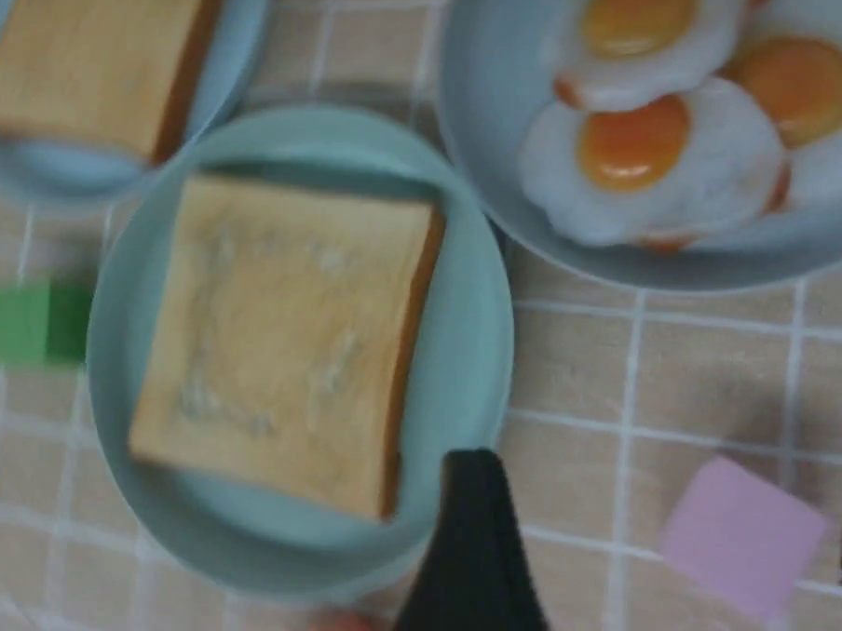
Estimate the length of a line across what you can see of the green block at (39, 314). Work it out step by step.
True size ≈ 3.6 cm
Edge pixels: (36, 366), (41, 282)
Size in the image = √((41 − 36)² + (366 − 282)²) = 84 px
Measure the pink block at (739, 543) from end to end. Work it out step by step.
True size ≈ 3.5 cm
Edge pixels: (712, 592), (773, 486)
Size in the image = √((773 − 712)² + (592 − 486)²) = 122 px
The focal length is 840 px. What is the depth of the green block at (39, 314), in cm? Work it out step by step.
Distance = focal length × true size / size in the image = 840 × 3.6 / 84 = 36.0 cm
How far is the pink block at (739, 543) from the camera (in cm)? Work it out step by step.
Distance = focal length × true size / size in the image = 840 × 3.5 / 122 = 24.1 cm
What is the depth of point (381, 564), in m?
0.30
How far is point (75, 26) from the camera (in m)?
0.41
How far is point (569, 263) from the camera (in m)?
0.29
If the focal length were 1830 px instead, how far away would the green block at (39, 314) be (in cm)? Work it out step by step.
Distance = focal length × true size / size in the image = 1830 × 3.6 / 84 = 78.4 cm
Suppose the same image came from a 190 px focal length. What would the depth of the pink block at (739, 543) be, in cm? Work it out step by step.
Distance = focal length × true size / size in the image = 190 × 3.5 / 122 = 5.5 cm
